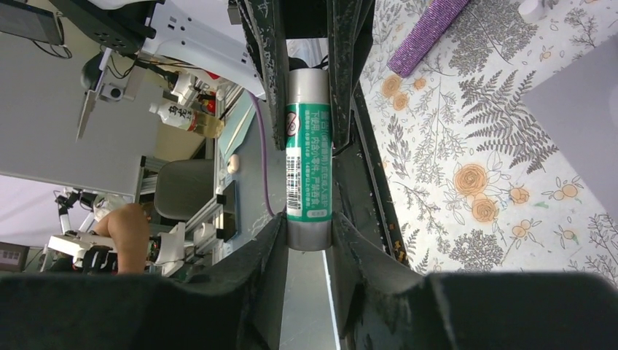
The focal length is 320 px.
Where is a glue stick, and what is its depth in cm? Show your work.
Position in the image: (307, 116)
Edges: (307, 68), (310, 250)
Size in pixels = sqrt((310 - 307)^2 + (250 - 68)^2) = 182 px
Real size: about 7.3 cm
Distance from the camera = focal length * real size / size in pixels = 320 * 7.3 / 182 = 12.8 cm
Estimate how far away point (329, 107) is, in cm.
12.8
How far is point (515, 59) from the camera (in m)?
0.374
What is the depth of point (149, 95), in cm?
221.6
